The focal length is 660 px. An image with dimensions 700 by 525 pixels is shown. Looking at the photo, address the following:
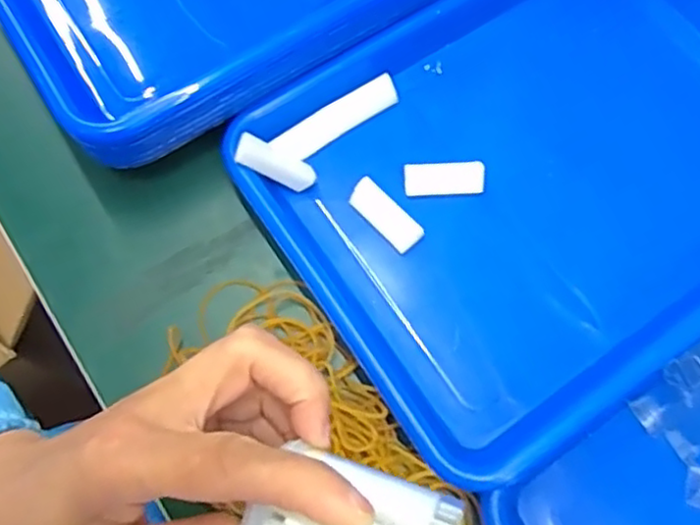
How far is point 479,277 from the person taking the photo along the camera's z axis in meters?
0.385

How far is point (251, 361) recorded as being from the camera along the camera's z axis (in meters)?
0.222

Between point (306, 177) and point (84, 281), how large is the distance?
0.139 m

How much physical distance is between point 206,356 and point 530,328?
0.686 feet

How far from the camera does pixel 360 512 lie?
0.640ft

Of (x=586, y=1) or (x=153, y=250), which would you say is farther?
(x=586, y=1)

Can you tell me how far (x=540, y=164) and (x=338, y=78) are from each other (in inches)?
5.48

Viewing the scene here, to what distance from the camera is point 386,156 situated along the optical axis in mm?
403

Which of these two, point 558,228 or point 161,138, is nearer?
point 161,138

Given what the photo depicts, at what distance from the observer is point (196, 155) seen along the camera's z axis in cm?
40.8

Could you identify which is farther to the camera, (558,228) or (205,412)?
(558,228)

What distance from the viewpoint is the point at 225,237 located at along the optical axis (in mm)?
391

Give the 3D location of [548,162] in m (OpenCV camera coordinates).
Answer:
(0.127, -0.064, 0.417)

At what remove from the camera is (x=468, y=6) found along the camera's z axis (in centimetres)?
41.4

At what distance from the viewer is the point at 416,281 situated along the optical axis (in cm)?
38.0

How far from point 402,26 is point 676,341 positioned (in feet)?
0.790

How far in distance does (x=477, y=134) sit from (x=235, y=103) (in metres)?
0.154

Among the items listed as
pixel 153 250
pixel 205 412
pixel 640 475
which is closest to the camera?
pixel 205 412

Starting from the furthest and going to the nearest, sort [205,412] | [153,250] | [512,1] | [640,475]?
[512,1] > [153,250] > [640,475] > [205,412]

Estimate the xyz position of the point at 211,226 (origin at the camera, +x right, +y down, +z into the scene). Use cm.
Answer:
(-8.2, -2.2, 39.4)

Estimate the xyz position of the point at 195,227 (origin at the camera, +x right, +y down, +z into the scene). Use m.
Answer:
(-0.091, -0.022, 0.394)

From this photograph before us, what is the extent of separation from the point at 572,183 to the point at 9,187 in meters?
0.344

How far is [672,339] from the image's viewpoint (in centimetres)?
34.1
